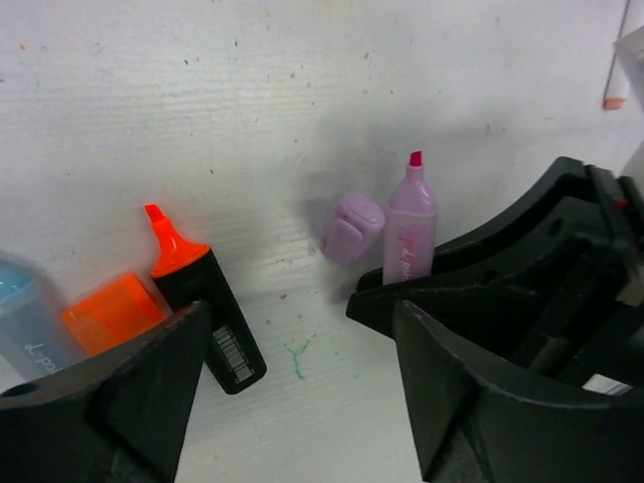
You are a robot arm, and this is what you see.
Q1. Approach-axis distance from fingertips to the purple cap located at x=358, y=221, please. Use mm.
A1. 55

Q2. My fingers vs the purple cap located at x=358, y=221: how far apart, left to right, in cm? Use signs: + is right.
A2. 2.3

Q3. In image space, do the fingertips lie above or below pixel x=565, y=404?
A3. above

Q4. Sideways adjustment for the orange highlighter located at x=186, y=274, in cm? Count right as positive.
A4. -5.2

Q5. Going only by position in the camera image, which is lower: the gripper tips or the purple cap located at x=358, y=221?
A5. the gripper tips

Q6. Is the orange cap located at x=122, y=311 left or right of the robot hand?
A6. left

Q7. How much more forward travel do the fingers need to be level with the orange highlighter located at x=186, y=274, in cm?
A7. 2.1

